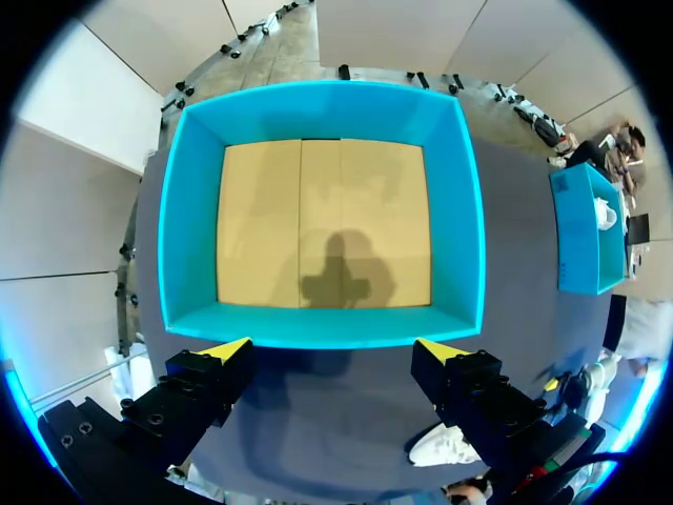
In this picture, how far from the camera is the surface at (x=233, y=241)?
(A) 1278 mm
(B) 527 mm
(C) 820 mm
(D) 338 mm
D
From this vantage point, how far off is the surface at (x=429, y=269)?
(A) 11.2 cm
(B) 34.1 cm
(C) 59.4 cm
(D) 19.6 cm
B
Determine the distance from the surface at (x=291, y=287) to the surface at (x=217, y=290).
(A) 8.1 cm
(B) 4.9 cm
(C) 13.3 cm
C
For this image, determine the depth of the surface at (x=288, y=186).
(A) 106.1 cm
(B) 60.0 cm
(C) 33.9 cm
C
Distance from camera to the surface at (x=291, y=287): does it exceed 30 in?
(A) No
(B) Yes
A
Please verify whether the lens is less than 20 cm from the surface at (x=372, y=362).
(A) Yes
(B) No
B
